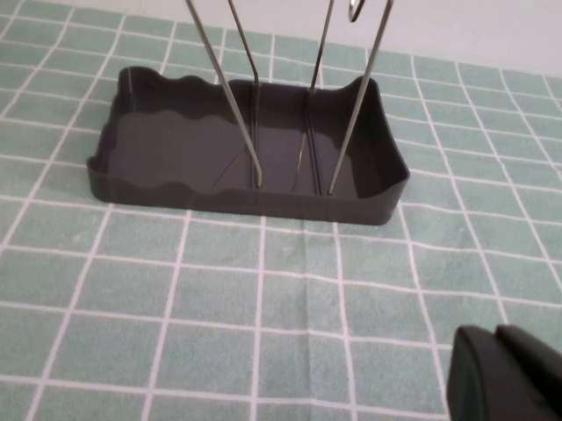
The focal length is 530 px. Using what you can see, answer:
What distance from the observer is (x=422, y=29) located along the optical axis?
0.56 meters

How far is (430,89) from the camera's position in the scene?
52.5 cm

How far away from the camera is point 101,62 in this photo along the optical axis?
1.531 ft

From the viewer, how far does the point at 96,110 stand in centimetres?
41.3

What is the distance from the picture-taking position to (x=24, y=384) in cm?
24.4

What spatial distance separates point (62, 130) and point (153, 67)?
12.2 centimetres

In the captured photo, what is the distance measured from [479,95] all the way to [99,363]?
0.44 meters

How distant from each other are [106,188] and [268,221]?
103 millimetres

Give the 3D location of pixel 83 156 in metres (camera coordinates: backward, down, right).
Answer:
(-0.370, -0.045, -0.135)

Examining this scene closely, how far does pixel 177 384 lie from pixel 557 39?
0.54 metres

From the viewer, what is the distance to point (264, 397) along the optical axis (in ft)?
0.85

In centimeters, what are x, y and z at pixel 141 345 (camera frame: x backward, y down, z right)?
(-26.8, 6.2, -6.9)

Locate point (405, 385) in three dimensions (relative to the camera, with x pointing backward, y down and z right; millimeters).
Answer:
(-276, 84, 65)

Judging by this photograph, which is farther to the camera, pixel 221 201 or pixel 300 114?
pixel 300 114

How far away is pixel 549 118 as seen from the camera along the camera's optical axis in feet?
1.70

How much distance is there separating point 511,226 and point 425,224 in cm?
6.7

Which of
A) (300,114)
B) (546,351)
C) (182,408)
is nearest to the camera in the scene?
(546,351)

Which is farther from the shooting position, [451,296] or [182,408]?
[451,296]

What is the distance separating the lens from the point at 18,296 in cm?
27.8

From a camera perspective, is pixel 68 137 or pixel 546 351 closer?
pixel 546 351

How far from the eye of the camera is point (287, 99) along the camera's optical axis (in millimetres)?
451

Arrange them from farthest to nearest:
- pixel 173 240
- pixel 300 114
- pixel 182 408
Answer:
pixel 300 114 > pixel 173 240 > pixel 182 408

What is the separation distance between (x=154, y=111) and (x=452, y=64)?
33.0 cm
